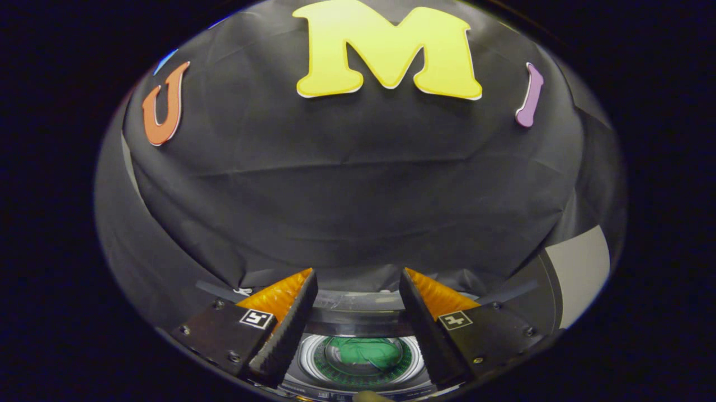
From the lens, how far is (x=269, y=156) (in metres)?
0.369

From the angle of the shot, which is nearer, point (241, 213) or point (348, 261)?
point (241, 213)

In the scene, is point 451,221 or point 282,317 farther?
point 451,221

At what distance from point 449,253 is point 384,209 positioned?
0.498 meters

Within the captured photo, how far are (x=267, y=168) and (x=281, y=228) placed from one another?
26.4 centimetres

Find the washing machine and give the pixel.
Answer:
(358, 326)

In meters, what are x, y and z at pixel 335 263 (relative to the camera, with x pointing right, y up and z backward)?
(-0.124, -0.312, -0.761)

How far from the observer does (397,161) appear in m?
0.403

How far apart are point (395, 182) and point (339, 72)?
0.322 m

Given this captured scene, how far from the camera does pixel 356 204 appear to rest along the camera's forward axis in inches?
19.44

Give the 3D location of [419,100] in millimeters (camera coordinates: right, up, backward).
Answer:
(114, 240, -294)

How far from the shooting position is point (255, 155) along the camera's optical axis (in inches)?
14.27

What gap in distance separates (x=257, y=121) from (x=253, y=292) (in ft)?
3.767

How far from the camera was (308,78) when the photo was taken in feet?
0.808

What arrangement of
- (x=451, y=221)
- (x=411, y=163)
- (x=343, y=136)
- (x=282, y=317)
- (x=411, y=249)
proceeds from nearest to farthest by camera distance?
(x=282, y=317) < (x=343, y=136) < (x=411, y=163) < (x=451, y=221) < (x=411, y=249)

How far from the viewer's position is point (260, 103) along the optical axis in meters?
0.273

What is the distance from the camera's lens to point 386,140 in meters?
0.363

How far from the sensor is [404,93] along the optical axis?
284mm
